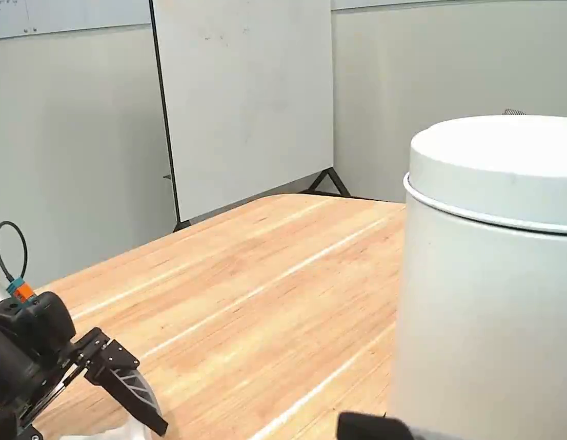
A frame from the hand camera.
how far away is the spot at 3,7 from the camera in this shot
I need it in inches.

The distance from the camera to the spot at 3,7 is 68.2 in.

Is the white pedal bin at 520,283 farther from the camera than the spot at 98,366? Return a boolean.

false

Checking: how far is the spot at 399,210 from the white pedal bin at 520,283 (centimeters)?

The distance separating the spot at 399,210 and the white pedal bin at 520,283 is roughly 77.4 cm.

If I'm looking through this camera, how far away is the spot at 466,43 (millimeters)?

The estimated depth of the spot at 466,43 from the camera is 2649 mm.

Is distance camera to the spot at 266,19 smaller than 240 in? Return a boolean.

true

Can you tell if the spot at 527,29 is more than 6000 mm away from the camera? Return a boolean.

false

